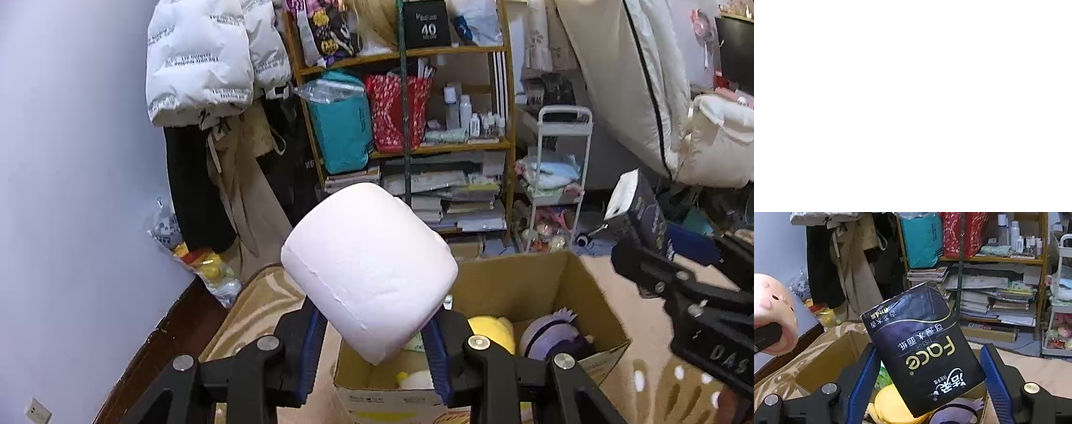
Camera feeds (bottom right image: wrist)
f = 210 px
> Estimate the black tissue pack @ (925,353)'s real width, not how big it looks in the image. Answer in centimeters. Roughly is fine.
4 centimeters
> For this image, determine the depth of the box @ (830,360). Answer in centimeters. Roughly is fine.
29 centimeters
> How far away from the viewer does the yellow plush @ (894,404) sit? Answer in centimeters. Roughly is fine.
26 centimeters
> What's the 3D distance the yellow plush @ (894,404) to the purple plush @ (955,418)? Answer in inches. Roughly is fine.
4 inches
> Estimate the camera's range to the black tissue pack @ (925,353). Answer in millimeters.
103 millimeters
